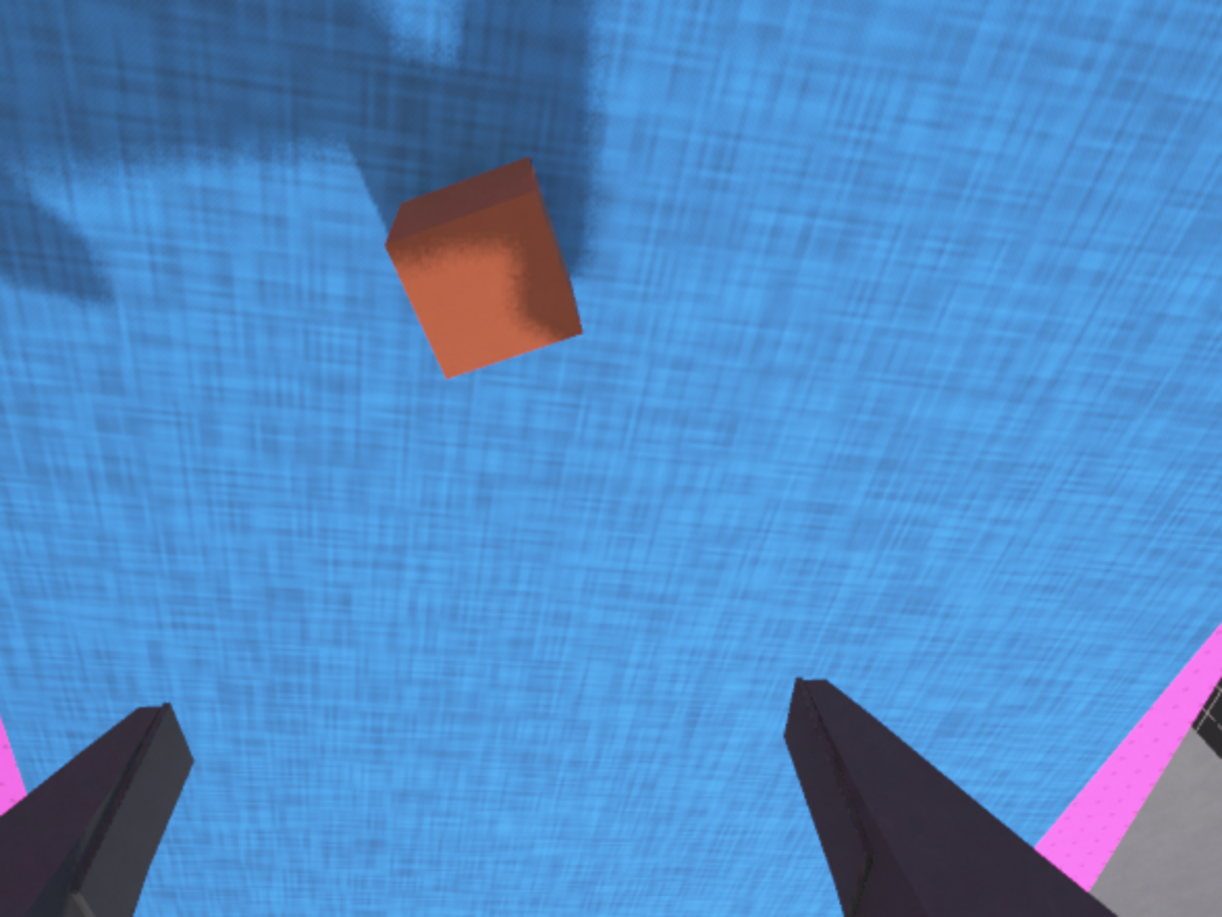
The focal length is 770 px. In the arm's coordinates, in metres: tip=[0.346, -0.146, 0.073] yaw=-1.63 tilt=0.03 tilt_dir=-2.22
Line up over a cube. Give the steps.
Cube: pixel (485, 269)
Where the gripper would land: (491, 421)
Gap right in the image: about 0.002 m
Gap up in the image: about 0.053 m
Image right, in the arm's axes = (cos(yaw), sin(yaw)) = (cos(-1.63), sin(-1.63)) = (-0.059, -0.998)
Image up, in the arm's axes = (-sin(yaw), cos(yaw)) = (0.998, -0.059)
Move = gap right * image right + gap up * image up = 0.002 * (-0.059, -0.998) + 0.053 * (0.998, -0.059) = (0.053, -0.005) m
Target = tip + move = (0.346, -0.146) + (0.053, -0.005) = (0.399, -0.151) m
Distance to move = sqrt(0.053^2 + (-0.005)^2) = 0.053 m
Already lined up (within 0.02 m)? 0.053 >= 0.02, so no
